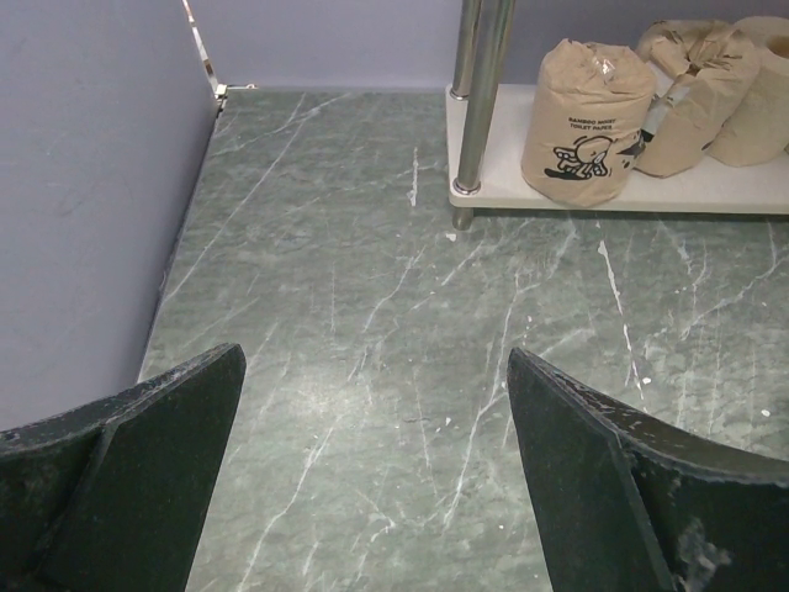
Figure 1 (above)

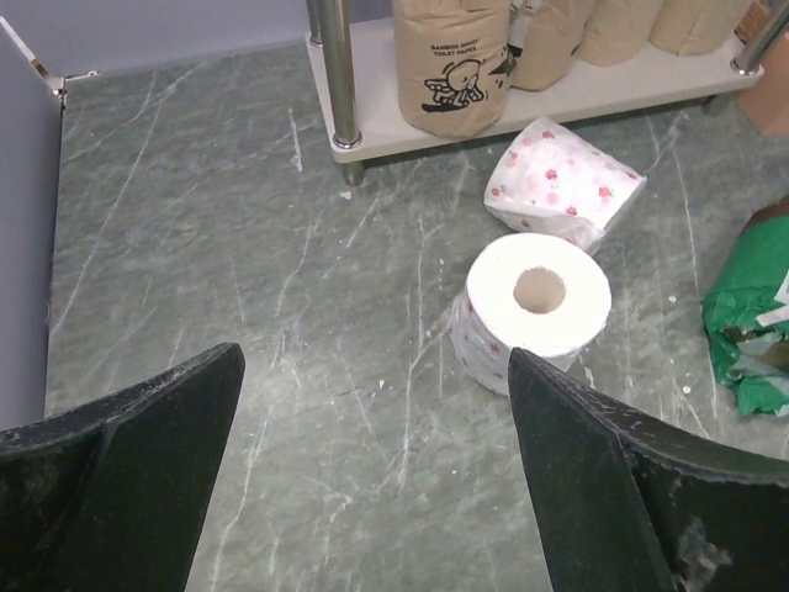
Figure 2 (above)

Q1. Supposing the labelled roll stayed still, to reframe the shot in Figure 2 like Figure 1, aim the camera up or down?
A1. down

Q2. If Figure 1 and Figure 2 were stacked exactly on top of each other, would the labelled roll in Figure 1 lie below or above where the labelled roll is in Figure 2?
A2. above

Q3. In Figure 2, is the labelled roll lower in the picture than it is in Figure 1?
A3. yes

